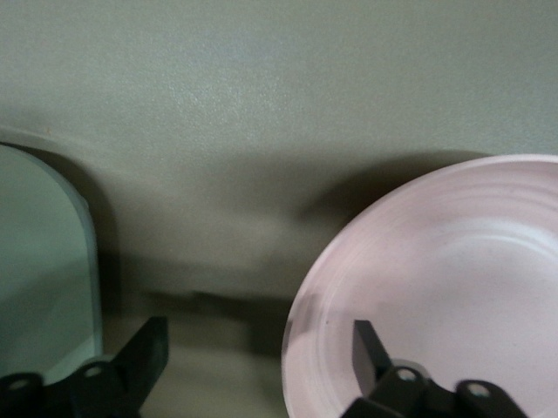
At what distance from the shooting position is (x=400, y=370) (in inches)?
4.27

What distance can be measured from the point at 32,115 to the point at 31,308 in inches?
3.66

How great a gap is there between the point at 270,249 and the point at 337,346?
64 millimetres

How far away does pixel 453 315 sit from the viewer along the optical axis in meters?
0.18

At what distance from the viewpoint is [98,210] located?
173mm

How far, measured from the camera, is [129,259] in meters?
0.18

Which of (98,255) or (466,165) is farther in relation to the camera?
(98,255)

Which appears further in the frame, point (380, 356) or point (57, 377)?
point (57, 377)

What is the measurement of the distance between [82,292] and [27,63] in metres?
0.11

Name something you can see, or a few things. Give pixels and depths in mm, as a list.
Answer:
- pink plate (453,296): 174 mm

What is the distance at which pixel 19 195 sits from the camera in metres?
0.13

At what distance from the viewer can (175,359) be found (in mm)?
189

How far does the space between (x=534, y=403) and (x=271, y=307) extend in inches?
6.01

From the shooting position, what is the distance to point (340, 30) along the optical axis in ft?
0.50

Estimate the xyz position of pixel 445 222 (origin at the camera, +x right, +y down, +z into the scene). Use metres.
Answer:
(0.081, 0.005, 0.166)

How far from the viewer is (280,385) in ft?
0.62

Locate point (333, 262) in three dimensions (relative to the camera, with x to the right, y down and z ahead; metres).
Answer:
(0.024, 0.024, 0.160)

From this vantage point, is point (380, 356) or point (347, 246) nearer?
point (380, 356)
